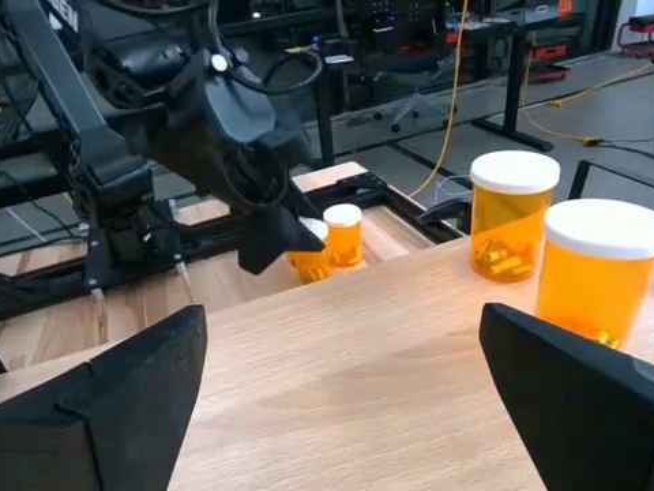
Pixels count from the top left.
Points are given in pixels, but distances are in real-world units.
Input: Measure the spot at column 203, row 244 to the spot at column 345, row 102, straight line.
Output: 304.6 cm.
Input: How far into the scene is the spot at column 503, row 132, counting from the camera?
Output: 317.3 cm.
Input: So how far away from us is the spot at column 345, row 102 in this picture?
Output: 342.2 cm.
Input: Depth of the spot at column 131, row 443 from the viewer?
Output: 6.9 cm.
Input: Compute the depth of the spot at column 203, row 244 in camera coordinates.
Output: 59.6 cm.
Input: Work out how far the spot at column 278, row 333 is from the camera's viewpoint.
Output: 24.4 cm.
Input: From the spot at column 131, row 443, how far is the spot at column 278, row 333?
Output: 17.6 cm.
